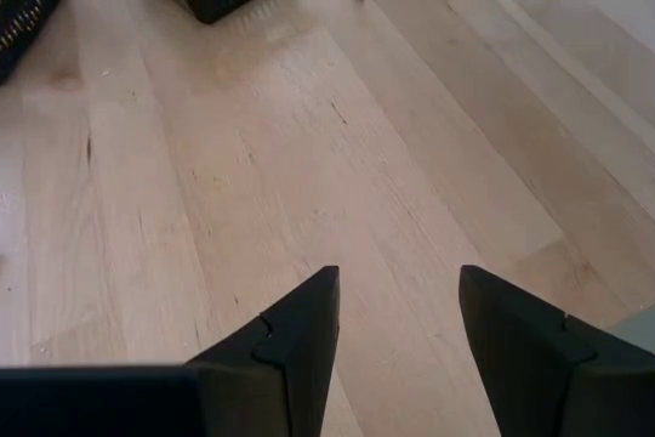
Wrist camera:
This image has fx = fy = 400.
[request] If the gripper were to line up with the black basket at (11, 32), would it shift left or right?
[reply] Aligning the TCP with the black basket at (11, 32) requires a shift to the left.
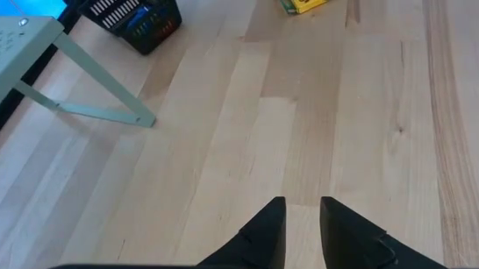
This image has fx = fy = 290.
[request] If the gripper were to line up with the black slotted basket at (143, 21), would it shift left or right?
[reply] Aligning the TCP with the black slotted basket at (143, 21) requires a shift to the left.
